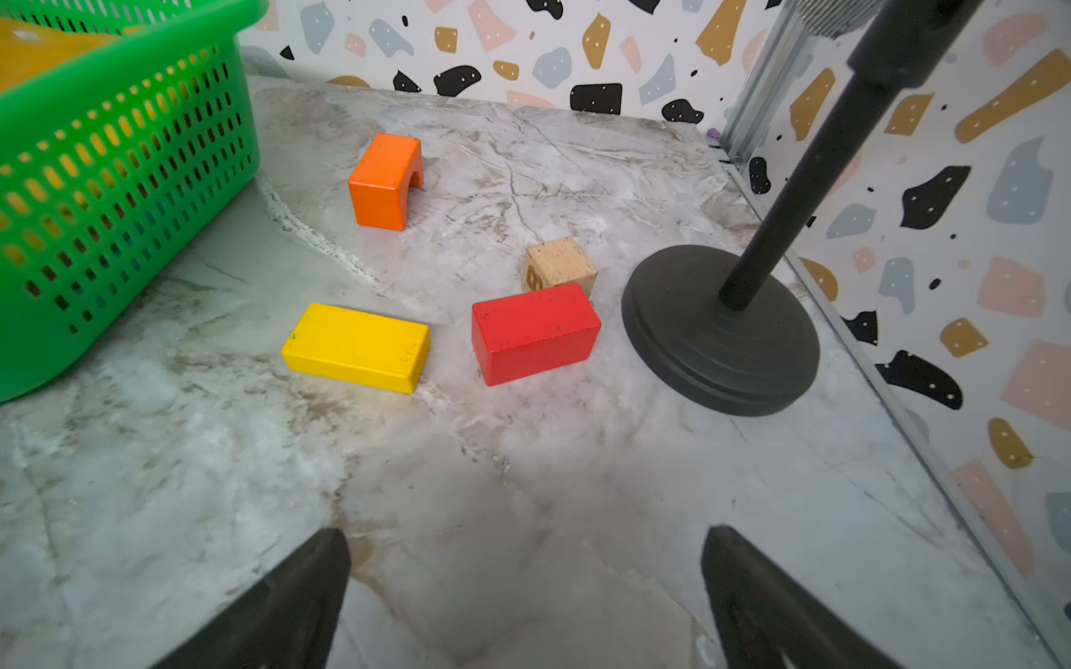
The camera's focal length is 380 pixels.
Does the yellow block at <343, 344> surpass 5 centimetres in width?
No.

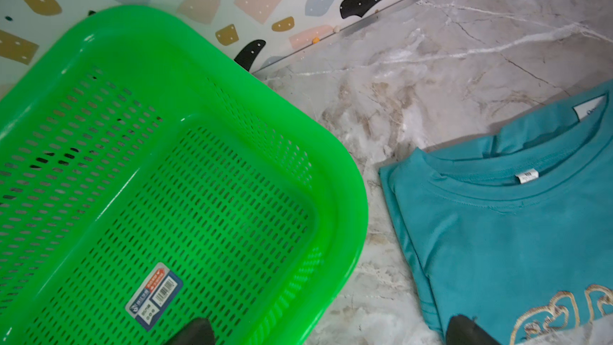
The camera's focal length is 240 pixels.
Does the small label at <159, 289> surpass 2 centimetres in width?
Yes.

